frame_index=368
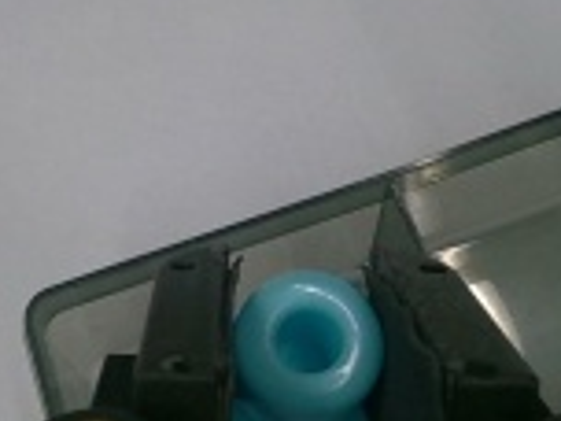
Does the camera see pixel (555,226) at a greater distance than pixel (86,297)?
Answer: yep
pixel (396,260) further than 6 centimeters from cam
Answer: yep
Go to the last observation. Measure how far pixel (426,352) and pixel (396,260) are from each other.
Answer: ~2.5 centimeters
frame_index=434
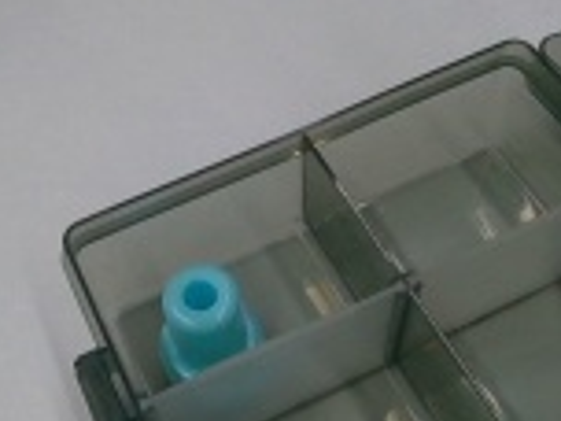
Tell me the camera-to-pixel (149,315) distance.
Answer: ~21.4 centimeters
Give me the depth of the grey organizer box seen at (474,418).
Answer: ~16.9 centimeters
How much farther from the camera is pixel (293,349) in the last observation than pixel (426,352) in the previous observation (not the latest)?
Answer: 9.1 centimeters
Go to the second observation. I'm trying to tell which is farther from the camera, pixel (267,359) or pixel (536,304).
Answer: pixel (536,304)
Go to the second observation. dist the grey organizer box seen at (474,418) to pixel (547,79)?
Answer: ~9.2 centimeters
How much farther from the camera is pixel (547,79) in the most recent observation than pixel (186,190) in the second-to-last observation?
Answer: 2.9 centimeters
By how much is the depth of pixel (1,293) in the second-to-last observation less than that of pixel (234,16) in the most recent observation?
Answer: 11.1 centimeters
